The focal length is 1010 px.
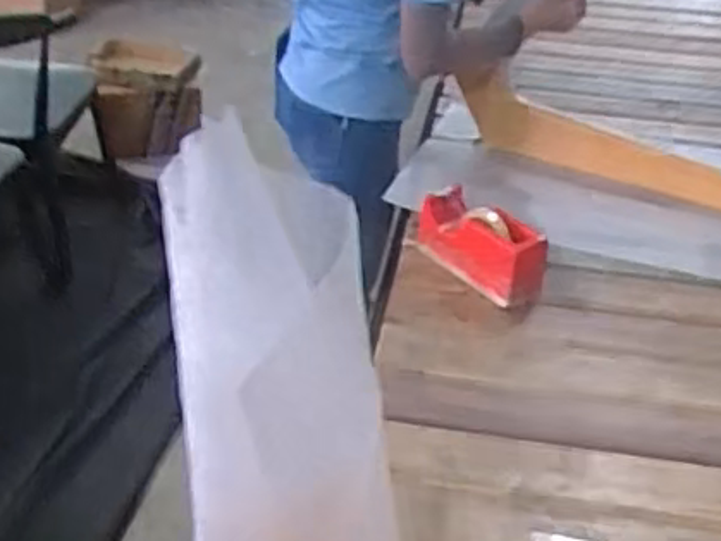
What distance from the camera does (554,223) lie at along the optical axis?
1762 millimetres

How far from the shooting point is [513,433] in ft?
4.368

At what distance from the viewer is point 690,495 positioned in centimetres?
124.0

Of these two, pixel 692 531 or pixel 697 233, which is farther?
pixel 697 233

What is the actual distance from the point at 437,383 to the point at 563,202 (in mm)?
544

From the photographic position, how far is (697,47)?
2669 mm

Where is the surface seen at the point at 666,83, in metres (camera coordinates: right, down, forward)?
(0.725, -0.442, 2.379)

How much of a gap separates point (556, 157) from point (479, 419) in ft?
2.871

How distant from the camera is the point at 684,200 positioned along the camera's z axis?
183.4 centimetres

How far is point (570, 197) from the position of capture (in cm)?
182.6

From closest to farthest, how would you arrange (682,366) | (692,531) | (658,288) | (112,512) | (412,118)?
(692,531), (682,366), (658,288), (412,118), (112,512)

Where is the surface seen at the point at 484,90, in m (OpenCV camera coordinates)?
(0.259, -0.376, 2.102)

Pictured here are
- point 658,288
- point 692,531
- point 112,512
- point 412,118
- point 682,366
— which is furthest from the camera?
point 112,512

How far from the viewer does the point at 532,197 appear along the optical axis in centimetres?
181.6

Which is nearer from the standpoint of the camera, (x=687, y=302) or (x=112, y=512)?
(x=687, y=302)

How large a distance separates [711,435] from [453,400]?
346 mm

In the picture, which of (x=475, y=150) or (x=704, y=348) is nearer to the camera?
(x=704, y=348)

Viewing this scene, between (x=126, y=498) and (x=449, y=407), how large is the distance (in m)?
1.292

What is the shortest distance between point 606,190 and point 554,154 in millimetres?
236

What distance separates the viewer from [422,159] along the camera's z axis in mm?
2049

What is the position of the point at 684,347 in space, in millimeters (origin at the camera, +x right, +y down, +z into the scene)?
(483, 114, 1500)

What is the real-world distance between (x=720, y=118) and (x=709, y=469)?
47.43 inches

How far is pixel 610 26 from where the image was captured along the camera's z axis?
271.2 centimetres
